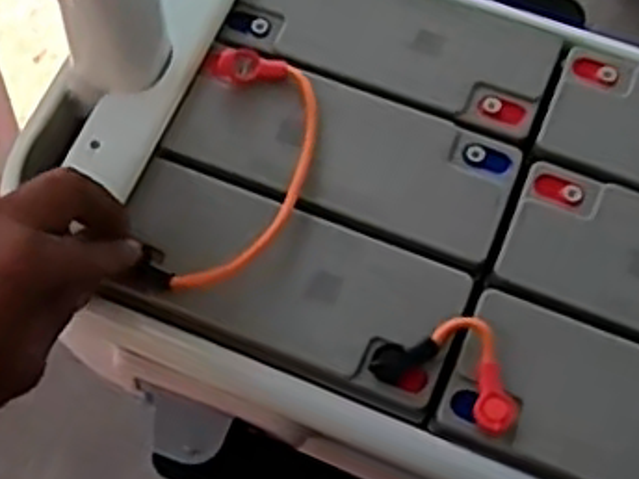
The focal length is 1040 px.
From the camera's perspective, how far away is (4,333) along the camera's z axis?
0.396 m

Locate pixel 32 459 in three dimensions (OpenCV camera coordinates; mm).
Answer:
(-198, 153, 702)

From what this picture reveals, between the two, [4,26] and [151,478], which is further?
[4,26]

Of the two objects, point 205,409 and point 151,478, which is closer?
point 205,409

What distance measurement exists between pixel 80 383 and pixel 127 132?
0.286m

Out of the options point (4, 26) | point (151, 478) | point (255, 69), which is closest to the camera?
point (255, 69)

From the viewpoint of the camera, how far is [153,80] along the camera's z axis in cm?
50.8

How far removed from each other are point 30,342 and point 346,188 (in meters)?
0.170

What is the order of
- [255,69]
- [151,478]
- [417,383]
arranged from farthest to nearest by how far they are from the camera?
[151,478] → [255,69] → [417,383]

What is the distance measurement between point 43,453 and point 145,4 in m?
0.358

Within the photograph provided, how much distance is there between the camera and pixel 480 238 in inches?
19.61

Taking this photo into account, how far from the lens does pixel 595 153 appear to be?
522mm

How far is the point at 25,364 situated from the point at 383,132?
209 mm

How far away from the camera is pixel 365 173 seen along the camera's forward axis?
0.505 metres

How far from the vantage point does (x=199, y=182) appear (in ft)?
1.634

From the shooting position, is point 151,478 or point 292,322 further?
point 151,478

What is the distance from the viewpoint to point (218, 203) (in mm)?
495

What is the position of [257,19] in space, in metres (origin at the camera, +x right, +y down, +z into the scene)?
(-0.033, -0.115, 0.542)

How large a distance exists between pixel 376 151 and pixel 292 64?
65mm

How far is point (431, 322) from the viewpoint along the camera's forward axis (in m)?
0.476

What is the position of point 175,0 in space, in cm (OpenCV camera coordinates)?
(-7.4, -12.3, 52.9)

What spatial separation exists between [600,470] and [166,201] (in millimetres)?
304

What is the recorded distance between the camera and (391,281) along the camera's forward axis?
486 millimetres
